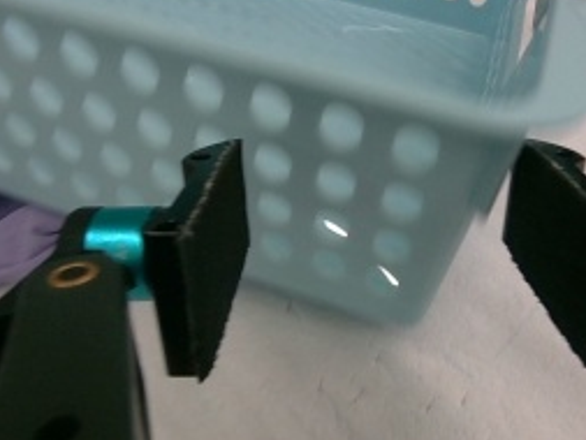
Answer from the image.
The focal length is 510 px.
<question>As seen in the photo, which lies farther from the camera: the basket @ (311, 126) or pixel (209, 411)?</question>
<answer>pixel (209, 411)</answer>
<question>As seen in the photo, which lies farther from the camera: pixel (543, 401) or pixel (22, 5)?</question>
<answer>pixel (543, 401)</answer>
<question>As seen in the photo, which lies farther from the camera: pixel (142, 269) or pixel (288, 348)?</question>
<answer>pixel (288, 348)</answer>
